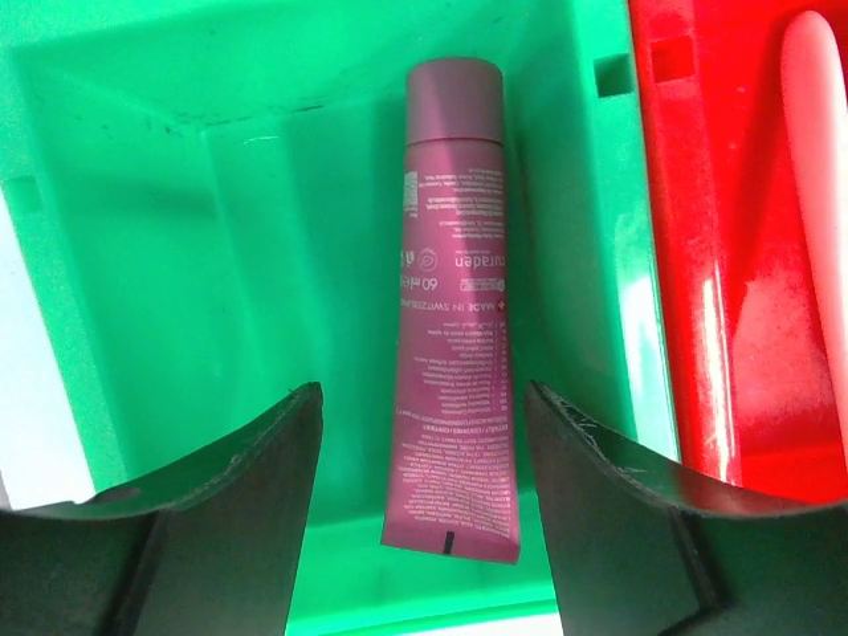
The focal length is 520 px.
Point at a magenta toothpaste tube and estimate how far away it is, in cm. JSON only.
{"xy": [455, 305], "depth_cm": 14.2}
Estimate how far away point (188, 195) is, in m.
0.157
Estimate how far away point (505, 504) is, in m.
0.147
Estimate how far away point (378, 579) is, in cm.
16.2
